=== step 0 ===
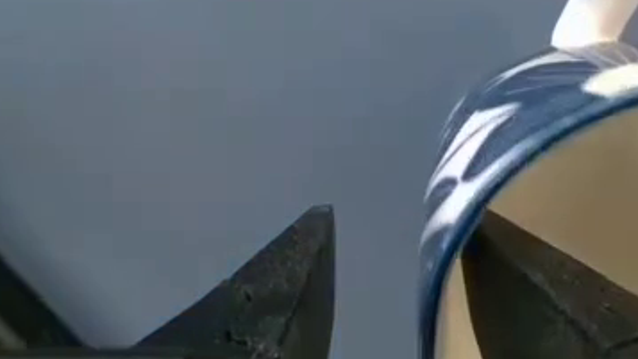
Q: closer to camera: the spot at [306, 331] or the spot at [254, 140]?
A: spot at [306, 331]
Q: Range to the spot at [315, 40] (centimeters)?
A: 18.4
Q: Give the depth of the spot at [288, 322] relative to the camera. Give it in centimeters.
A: 6.5
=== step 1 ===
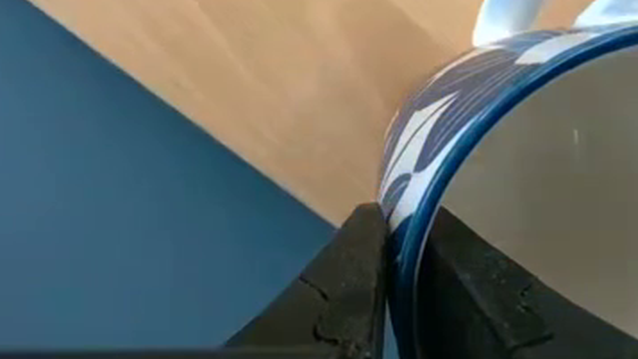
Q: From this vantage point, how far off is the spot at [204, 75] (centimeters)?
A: 18.6
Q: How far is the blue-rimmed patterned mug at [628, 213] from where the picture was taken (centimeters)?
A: 12.7
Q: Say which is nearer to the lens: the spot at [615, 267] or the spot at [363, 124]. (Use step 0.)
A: spot at [615, 267]
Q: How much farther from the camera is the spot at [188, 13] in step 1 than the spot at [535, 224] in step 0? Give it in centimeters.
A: 5.7
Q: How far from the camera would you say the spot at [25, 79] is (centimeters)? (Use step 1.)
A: 22.0
